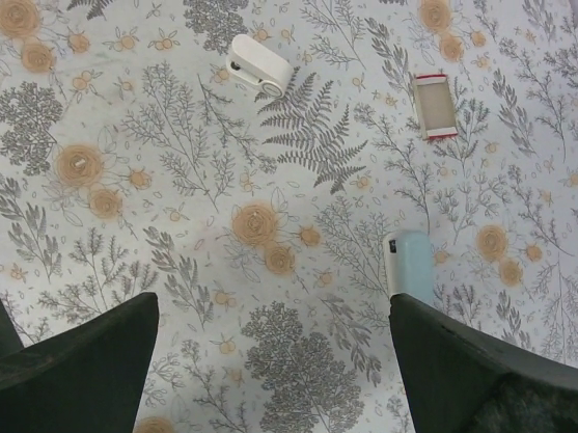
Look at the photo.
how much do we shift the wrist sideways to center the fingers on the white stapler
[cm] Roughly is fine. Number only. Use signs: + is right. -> -2
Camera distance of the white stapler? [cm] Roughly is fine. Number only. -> 37
